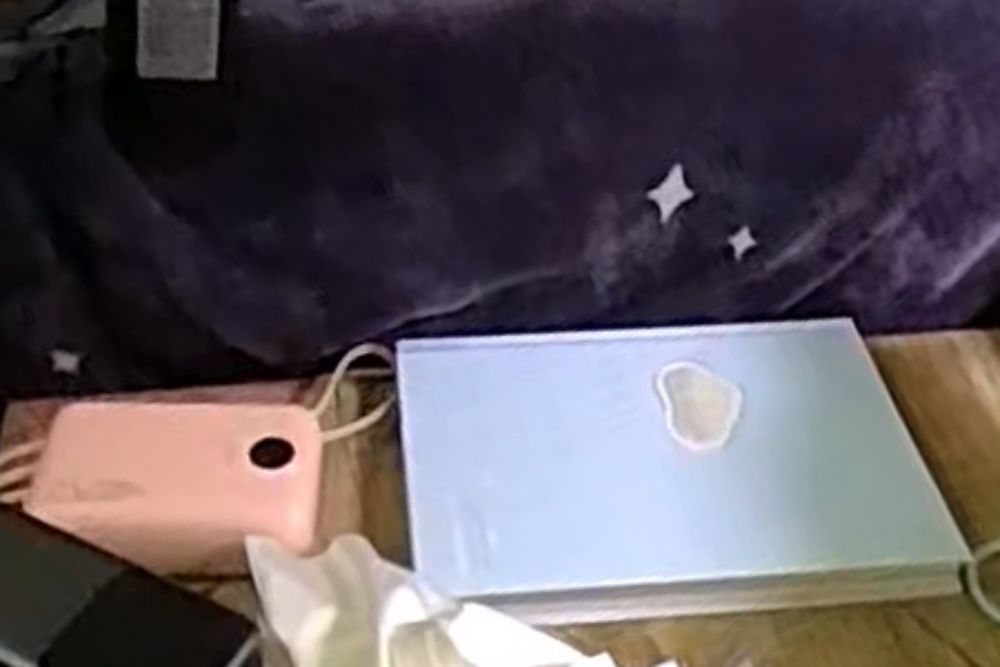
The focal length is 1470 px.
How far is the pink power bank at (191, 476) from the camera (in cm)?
57.1
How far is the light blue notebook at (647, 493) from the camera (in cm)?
60.7
